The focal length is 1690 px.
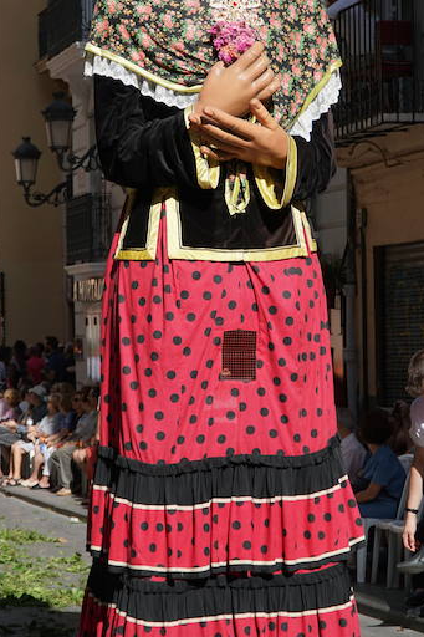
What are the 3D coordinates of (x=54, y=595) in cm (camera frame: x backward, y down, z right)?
(-901, 145, -83)

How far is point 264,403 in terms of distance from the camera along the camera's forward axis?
624 cm

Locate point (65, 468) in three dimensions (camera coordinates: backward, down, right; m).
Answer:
(-17.58, 1.54, -1.51)

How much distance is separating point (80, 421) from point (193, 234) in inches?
460

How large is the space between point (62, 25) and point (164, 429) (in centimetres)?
2197

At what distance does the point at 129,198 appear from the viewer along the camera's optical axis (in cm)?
651

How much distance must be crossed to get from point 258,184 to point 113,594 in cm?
160

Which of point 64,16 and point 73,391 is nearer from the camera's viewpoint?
point 73,391

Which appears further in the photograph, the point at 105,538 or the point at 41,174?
the point at 41,174

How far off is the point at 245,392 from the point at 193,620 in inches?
32.8

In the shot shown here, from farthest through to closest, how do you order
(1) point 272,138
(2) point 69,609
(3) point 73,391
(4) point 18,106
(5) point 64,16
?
(4) point 18,106 → (5) point 64,16 → (3) point 73,391 → (2) point 69,609 → (1) point 272,138

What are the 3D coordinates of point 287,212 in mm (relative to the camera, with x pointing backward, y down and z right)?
(-6411, -403, 287)

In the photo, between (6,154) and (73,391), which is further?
(6,154)

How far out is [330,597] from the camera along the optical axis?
6217mm

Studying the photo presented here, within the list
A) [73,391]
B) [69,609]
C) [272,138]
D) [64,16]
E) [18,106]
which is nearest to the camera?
[272,138]

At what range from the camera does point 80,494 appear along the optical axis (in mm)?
17203

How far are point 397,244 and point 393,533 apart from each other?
6.80 m

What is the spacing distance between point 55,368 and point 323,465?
20.3 m

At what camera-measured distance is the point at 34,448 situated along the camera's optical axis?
62.9ft

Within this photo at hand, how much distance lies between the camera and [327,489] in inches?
247

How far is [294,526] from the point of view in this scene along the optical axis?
6177 mm

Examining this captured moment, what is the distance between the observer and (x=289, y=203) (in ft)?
20.8

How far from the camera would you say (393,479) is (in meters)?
11.0
